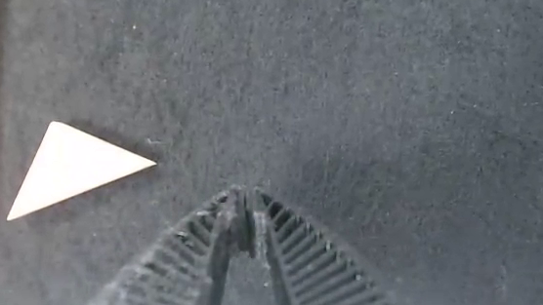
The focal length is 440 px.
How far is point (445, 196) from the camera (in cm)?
16.6
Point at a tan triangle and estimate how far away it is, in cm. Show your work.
Pixel: (75, 163)
Opposite edges: (54, 122), (81, 192)
Size in pixels = sqrt((81 - 54)^2 + (192 - 122)^2) = 75 px
True size ≈ 2.5 cm
Distance from the camera = focal length * true size / size in pixels = 440 * 2.5 / 75 = 14.7 cm
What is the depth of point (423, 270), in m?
0.164
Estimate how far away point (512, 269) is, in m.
0.166
